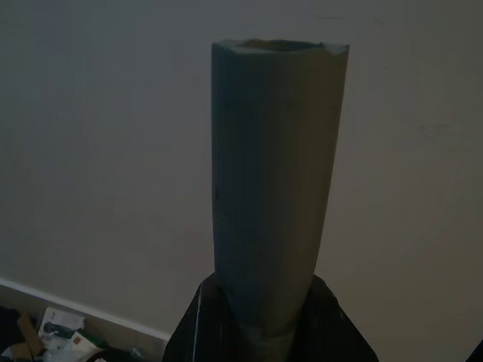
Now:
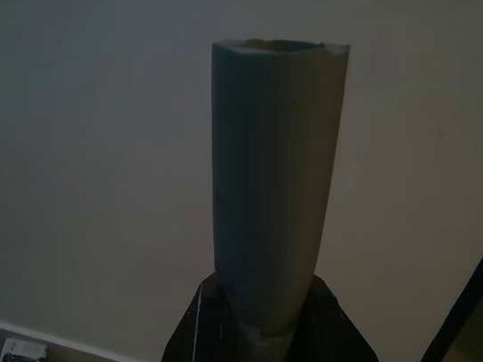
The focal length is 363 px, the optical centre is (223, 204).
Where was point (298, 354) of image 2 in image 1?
on the gripper
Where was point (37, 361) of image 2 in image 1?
[76, 332]
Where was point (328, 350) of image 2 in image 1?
on the gripper
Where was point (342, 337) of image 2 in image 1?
on the gripper
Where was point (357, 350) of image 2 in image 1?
on the gripper
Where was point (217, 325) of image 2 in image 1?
on the gripper
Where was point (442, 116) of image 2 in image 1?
out of view
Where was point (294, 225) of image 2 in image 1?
on the gripper
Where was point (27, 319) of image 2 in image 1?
[66, 290]
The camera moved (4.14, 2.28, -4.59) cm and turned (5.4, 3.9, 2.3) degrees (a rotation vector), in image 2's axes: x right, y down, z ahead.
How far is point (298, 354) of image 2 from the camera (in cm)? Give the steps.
Match in image 1: it moves with the camera, so can't triangulate
Estimated depth: about 8.6 cm
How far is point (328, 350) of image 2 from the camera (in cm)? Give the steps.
Match in image 1: it moves with the camera, so can't triangulate
Estimated depth: about 6.9 cm
